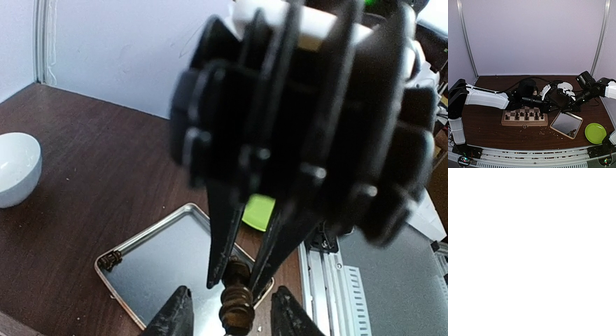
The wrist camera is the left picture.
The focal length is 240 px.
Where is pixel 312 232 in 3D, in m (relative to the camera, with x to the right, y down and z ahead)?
(0.144, 0.101, 0.387)

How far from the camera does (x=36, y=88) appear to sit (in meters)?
0.43

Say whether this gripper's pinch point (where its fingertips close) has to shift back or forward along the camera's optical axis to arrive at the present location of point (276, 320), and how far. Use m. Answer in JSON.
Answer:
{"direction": "back", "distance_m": 0.022}

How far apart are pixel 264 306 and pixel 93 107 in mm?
511

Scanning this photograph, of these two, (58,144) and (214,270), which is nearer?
(214,270)

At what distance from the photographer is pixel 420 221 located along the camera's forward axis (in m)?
0.51

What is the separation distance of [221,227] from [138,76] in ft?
1.75

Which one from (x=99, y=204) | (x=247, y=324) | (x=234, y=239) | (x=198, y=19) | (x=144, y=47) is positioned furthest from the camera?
(x=144, y=47)

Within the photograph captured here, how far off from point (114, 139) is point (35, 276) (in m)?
0.28

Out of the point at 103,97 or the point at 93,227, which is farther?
the point at 103,97

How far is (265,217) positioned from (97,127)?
0.36 metres

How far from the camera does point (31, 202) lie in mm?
252

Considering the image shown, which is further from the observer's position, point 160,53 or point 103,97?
point 103,97

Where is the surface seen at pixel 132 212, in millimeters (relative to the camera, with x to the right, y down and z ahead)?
(-139, 53, 312)

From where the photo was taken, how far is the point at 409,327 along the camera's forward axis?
28.9 centimetres

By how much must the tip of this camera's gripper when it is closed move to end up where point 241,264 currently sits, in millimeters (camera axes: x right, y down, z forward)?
(5, -3, 32)

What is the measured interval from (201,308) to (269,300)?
93 mm

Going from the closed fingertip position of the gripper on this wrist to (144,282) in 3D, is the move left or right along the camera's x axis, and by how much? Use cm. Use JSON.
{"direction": "left", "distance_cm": 10.3}

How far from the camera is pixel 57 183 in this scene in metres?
0.29

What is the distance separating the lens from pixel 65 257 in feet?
0.74

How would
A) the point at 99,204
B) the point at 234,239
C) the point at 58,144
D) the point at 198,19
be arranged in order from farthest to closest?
the point at 198,19 → the point at 58,144 → the point at 99,204 → the point at 234,239

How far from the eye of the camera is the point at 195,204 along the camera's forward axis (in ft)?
1.19

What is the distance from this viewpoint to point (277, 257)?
0.338 feet

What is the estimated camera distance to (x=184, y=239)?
1.017ft

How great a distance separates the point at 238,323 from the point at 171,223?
0.26 m

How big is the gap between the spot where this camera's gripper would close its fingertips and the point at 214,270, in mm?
23

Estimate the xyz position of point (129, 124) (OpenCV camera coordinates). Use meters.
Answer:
(-0.210, -0.105, 0.453)
